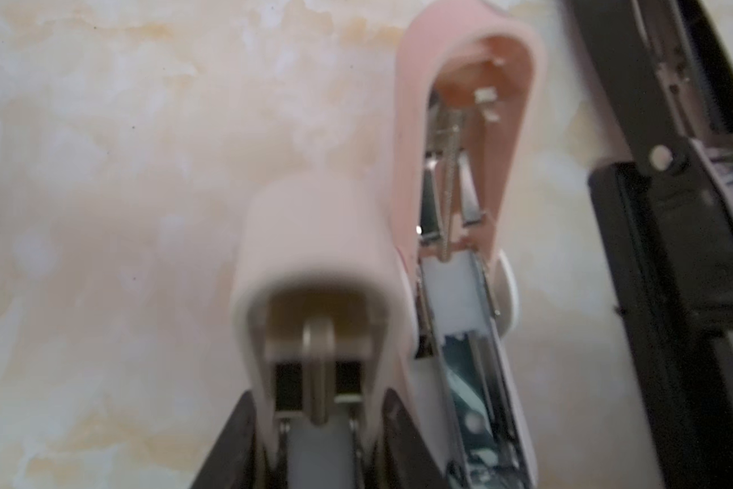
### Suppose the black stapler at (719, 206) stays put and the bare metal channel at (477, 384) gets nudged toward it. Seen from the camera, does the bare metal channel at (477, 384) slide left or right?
right

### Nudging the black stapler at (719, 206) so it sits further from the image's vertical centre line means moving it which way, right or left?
right

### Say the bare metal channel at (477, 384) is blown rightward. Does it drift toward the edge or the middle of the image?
the edge

